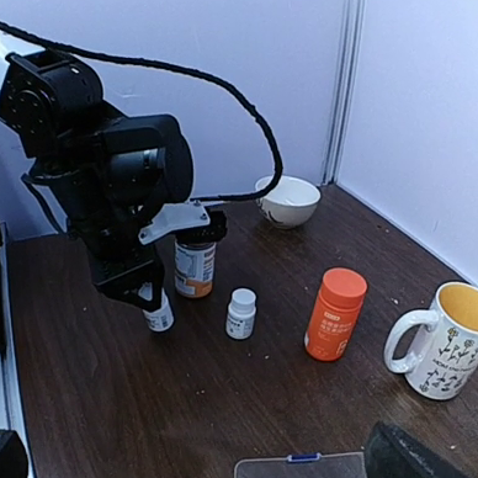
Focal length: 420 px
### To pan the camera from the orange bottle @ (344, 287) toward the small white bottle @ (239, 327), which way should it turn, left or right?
left

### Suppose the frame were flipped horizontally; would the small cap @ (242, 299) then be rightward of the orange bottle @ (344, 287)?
yes

